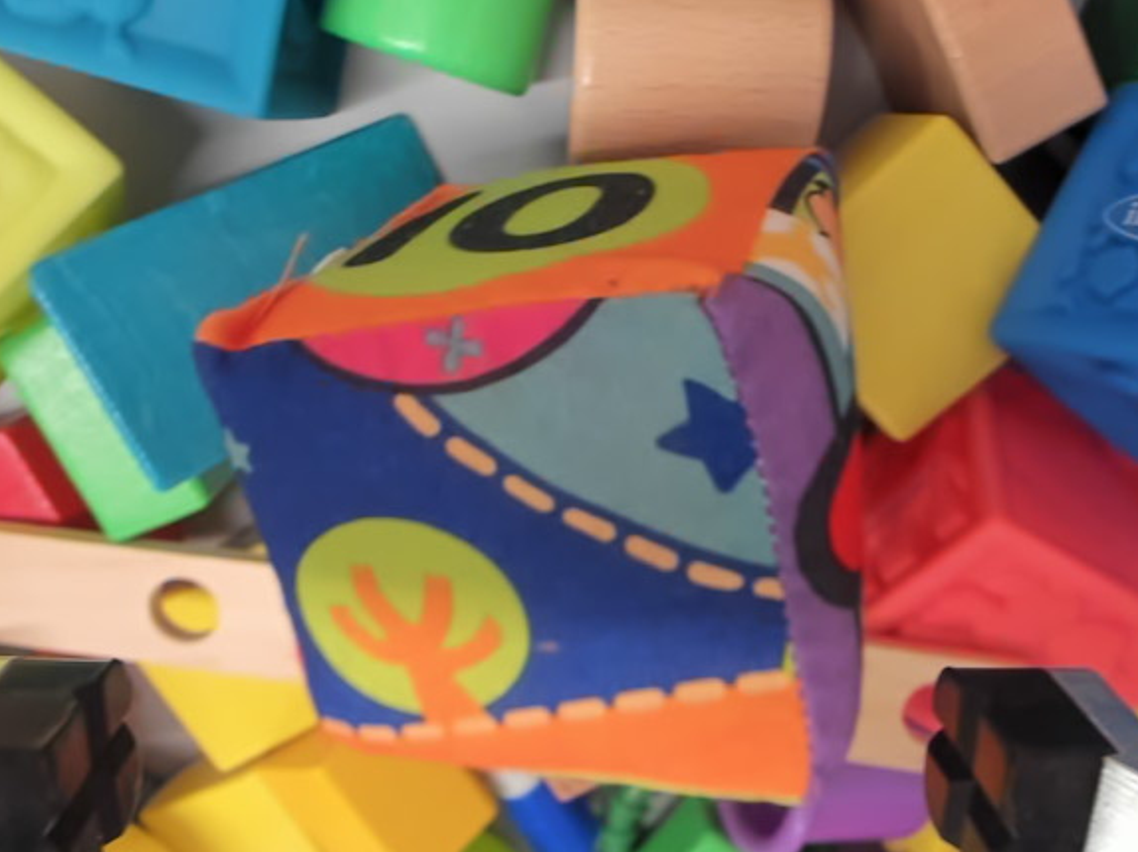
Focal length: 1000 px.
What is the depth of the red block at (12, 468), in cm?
20.8
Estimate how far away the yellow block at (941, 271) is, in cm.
18.8
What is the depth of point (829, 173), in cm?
16.2
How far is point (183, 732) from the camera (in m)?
0.27
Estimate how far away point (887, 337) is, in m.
0.19
